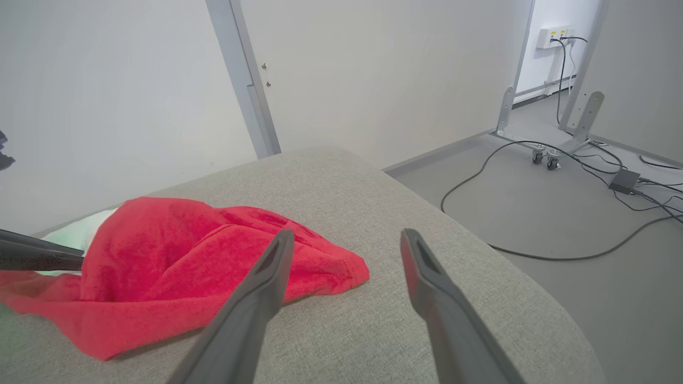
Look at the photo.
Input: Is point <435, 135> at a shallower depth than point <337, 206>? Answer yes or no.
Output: No
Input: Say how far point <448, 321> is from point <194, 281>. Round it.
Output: 20 cm
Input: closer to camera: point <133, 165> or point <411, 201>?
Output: Point <411, 201>
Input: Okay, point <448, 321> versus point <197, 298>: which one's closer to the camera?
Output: Point <448, 321>
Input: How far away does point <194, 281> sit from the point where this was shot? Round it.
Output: 20 cm
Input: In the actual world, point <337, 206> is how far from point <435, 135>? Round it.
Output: 80 cm
